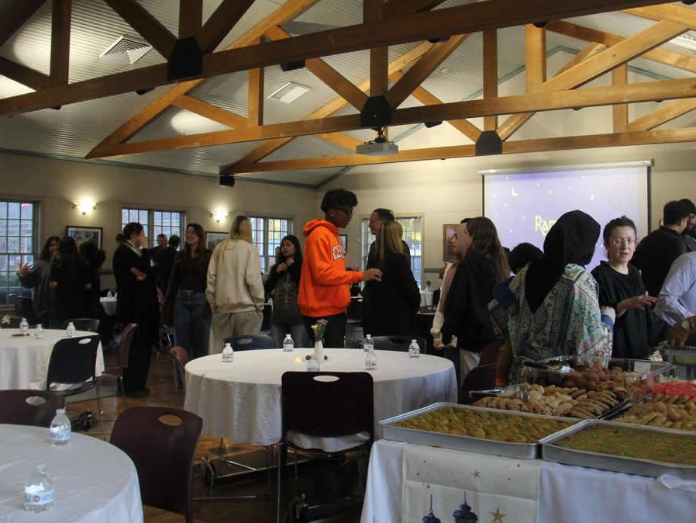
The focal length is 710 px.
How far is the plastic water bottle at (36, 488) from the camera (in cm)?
163.9
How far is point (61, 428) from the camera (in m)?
2.24
